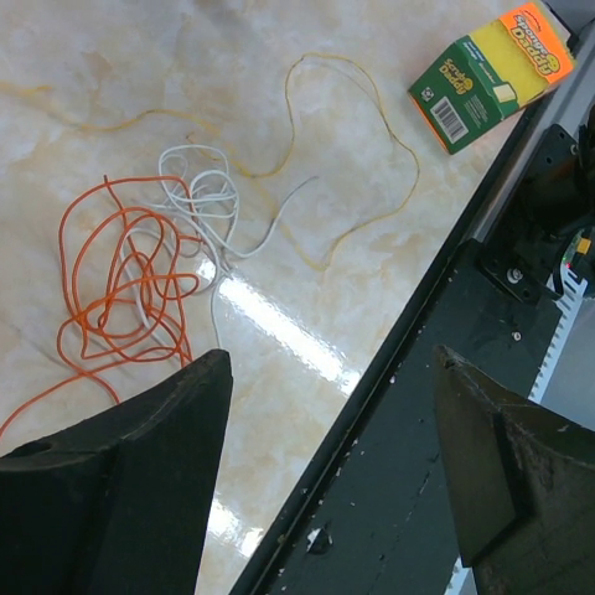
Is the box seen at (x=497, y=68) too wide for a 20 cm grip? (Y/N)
N

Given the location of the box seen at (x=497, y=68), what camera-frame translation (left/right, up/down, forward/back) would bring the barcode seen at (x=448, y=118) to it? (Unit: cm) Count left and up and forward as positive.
[-3.2, +2.8, -3.1]

